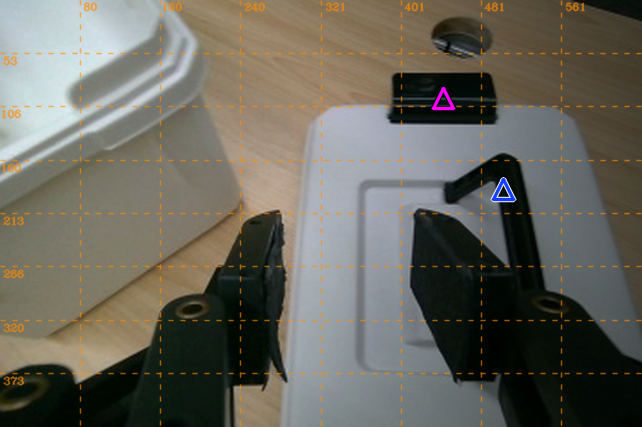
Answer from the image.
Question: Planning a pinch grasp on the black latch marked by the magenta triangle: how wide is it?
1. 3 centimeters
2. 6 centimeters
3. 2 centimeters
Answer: 1.

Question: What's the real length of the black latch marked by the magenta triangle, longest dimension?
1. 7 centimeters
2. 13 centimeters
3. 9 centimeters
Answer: 1.

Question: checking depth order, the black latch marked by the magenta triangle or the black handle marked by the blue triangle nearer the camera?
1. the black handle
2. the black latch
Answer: 1.

